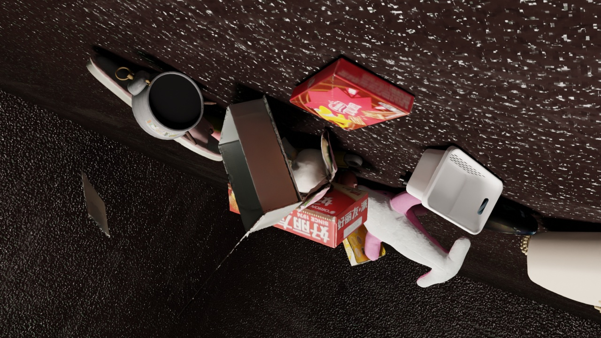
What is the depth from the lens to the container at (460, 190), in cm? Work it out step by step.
Edges: (417, 163), (493, 208)
Physical size parallel to the image plane ≈ 11.5 cm
Size in pixels = √((493 − 417)² + (208 − 163)²) = 88 px
Focal length ≈ 430 px
Distance from the camera = focal length × physical size / size in pixels = 430 × 11.5 / 88 = 56.2 cm
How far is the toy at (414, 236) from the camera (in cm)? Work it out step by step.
Edges: (358, 186), (470, 247)
Physical size parallel to the image plane ≈ 26.3 cm
Size in pixels = √((470 − 358)² + (247 − 186)²) = 128 px
Distance from the camera = focal length × physical size / size in pixels = 430 × 26.3 / 128 = 88.4 cm
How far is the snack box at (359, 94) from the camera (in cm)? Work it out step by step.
Edges: (319, 71), (406, 115)
Physical size parallel to the image plane ≈ 10.8 cm
Size in pixels = √((406 − 319)² + (115 − 71)²) = 97 px
Distance from the camera = focal length × physical size / size in pixels = 430 × 10.8 / 97 = 47.9 cm
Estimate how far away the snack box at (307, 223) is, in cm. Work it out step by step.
Edges: (230, 210), (367, 210)
Physical size parallel to the image plane ≈ 24.5 cm
Size in pixels = 367 − 230 = 137 px
Distance from the camera = focal length × physical size / size in pixels = 430 × 24.5 / 137 = 76.9 cm
